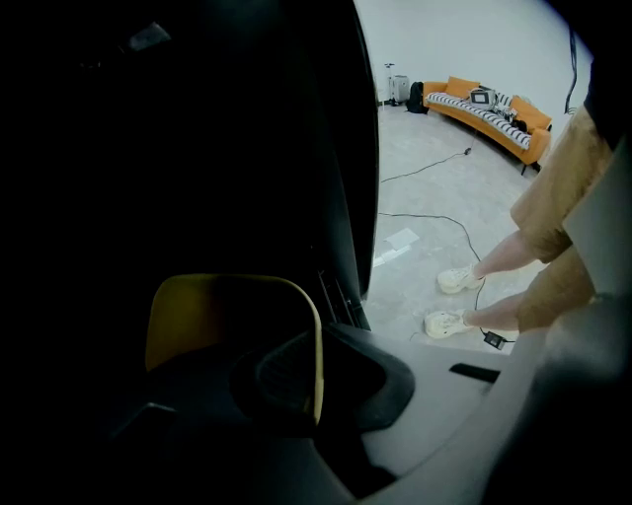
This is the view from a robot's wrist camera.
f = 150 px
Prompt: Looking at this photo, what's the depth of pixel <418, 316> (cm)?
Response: 66.7 cm

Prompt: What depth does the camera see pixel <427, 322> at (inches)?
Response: 25.1 in

